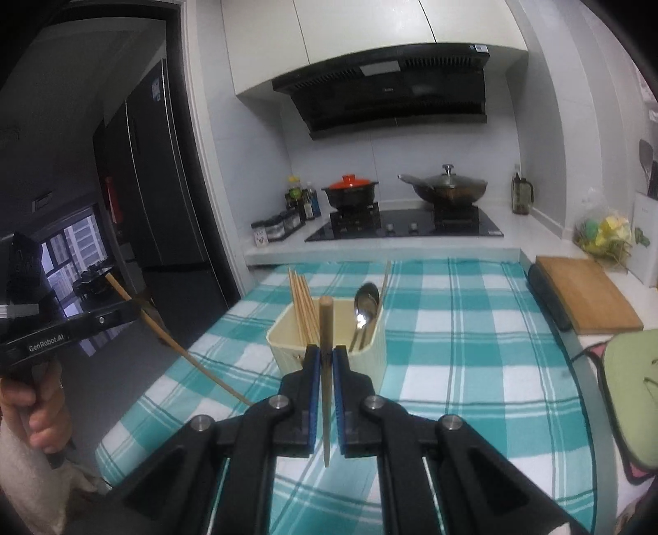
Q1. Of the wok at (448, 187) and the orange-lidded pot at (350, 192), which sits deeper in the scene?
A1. orange-lidded pot

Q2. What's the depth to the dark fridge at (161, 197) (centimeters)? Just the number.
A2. 98.8

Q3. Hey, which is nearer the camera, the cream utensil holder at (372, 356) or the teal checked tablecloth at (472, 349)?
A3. cream utensil holder

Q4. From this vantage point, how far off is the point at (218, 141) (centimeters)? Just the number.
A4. 82.8

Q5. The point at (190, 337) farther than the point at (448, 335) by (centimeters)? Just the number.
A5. 102.7

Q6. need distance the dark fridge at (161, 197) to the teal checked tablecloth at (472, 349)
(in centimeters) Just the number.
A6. 133.7

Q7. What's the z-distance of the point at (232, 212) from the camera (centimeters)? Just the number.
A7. 95.1

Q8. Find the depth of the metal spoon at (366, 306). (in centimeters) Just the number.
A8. 38.7

